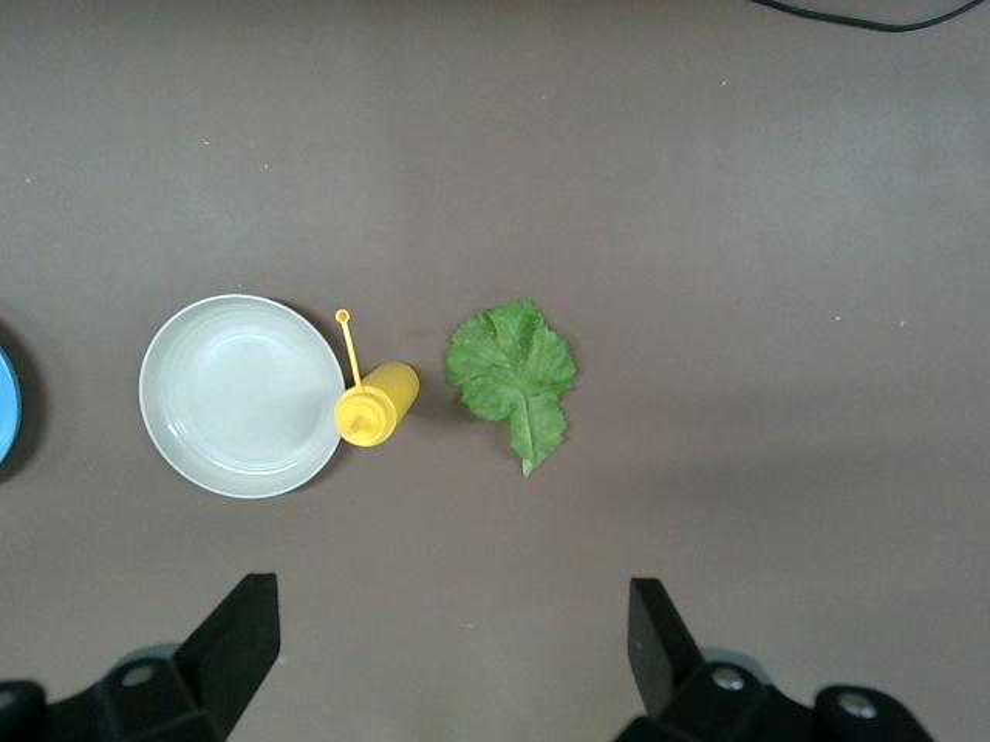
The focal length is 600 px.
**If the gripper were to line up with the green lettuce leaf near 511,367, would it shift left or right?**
Right, that's it.

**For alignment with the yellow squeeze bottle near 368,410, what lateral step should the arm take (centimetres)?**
For the yellow squeeze bottle near 368,410: 8.1 cm to the left.

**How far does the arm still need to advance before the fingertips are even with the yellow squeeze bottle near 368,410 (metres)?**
Around 0.277 m to go.

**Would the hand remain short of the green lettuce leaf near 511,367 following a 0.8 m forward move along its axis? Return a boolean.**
false

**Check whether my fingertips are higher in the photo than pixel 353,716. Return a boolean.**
True.

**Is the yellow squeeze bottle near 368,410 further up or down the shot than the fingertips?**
In the shot, the yellow squeeze bottle near 368,410 appears further up.

